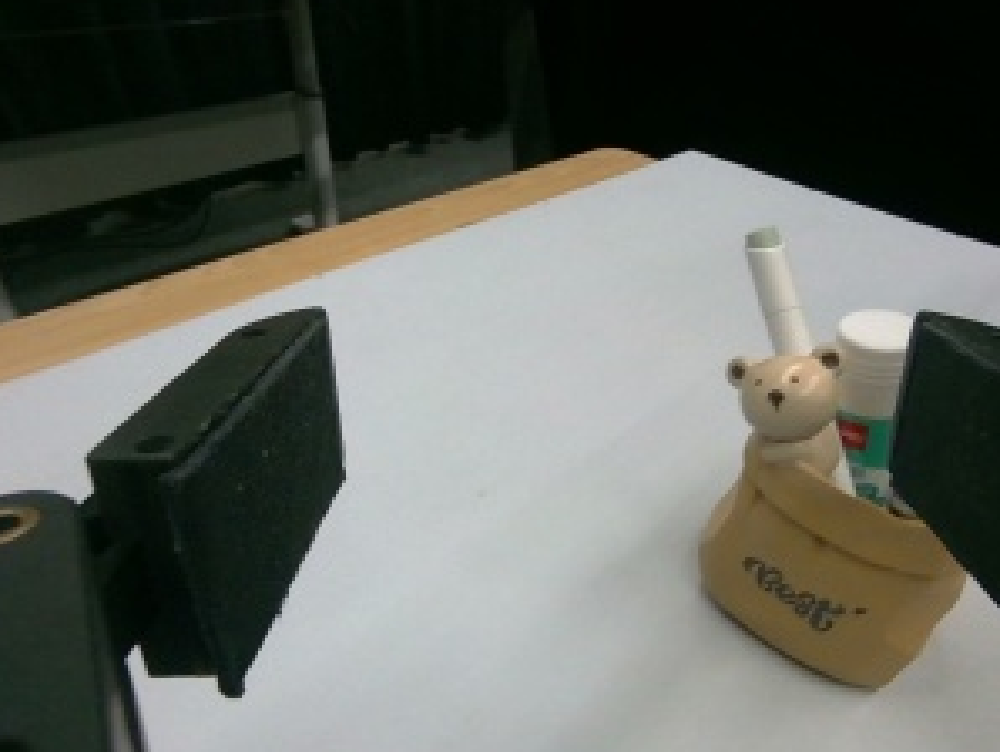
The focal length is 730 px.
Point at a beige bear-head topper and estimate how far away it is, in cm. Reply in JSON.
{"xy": [783, 384], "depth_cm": 20.7}
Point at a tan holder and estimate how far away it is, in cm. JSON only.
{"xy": [833, 575], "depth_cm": 21.6}
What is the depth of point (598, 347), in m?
0.405
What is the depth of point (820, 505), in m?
0.210
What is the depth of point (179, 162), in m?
1.621
